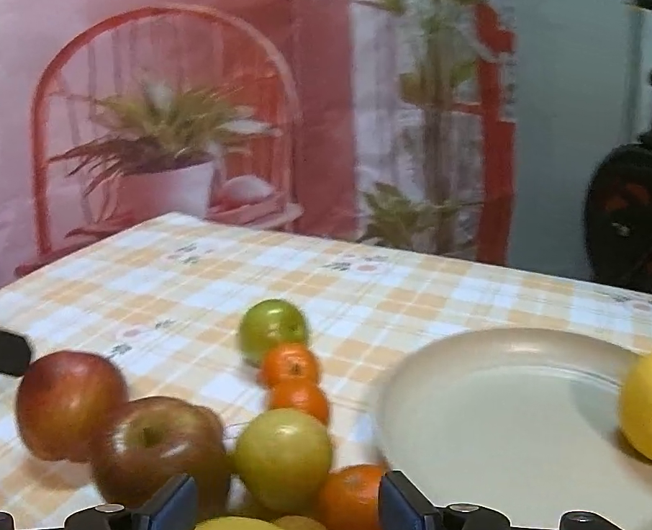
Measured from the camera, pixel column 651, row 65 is 138.0 cm away.
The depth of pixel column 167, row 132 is 74.7 cm.
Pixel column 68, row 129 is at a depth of 67.6 cm.
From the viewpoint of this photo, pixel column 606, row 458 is 24.2 cm away.
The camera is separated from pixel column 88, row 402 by 24.7 cm.
